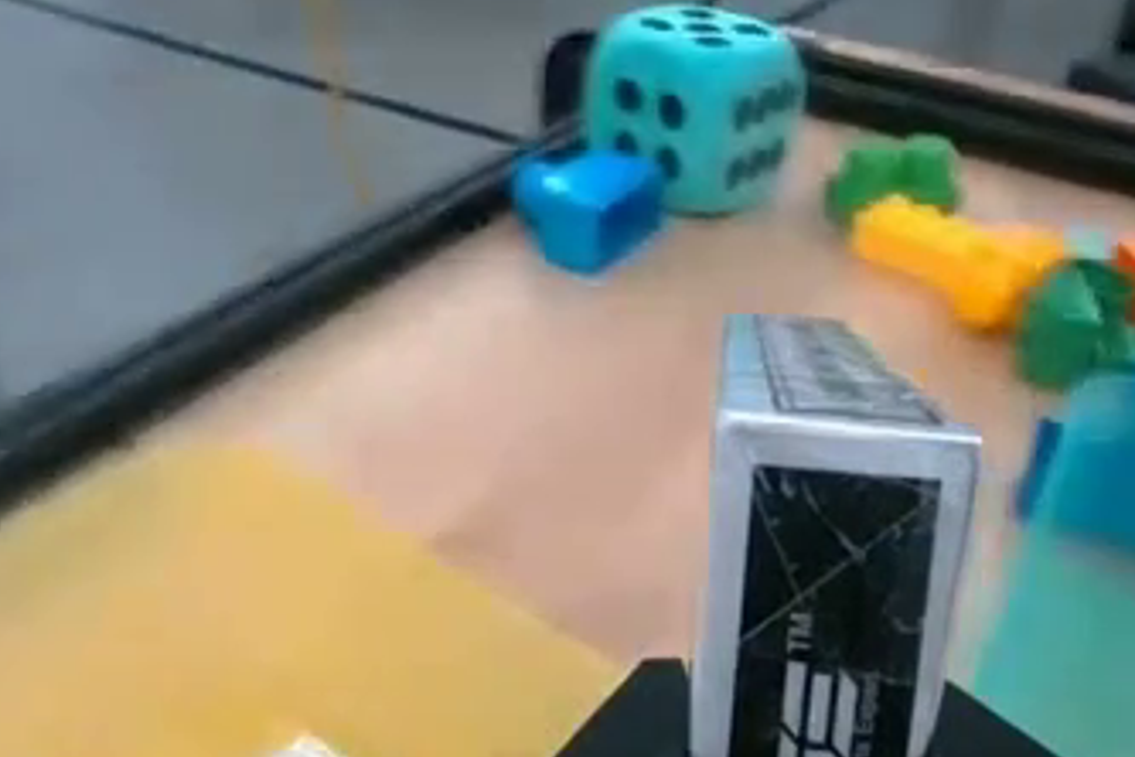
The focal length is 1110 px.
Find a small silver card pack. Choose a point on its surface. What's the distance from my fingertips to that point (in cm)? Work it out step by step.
Where the fingertips would meet: at (765, 695), depth ~ 11.0 cm
Small silver card pack: at (843, 560), depth ~ 7.5 cm
Ahead = object depth - fingertip depth = 7.5 - 11.0 = -3.5 cm
Right of the fingertips ~ 0.2 cm
Down from the fingertips ~ -1.5 cm
Distance = sqrt(ahead**2 + right**2 + down**2) = sqrt((-3.5)**2 + 0.2**2 + (-1.5)**2) = 3.8 cm
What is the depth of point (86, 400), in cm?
35.6
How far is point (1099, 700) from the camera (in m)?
0.310
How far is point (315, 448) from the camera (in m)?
0.373
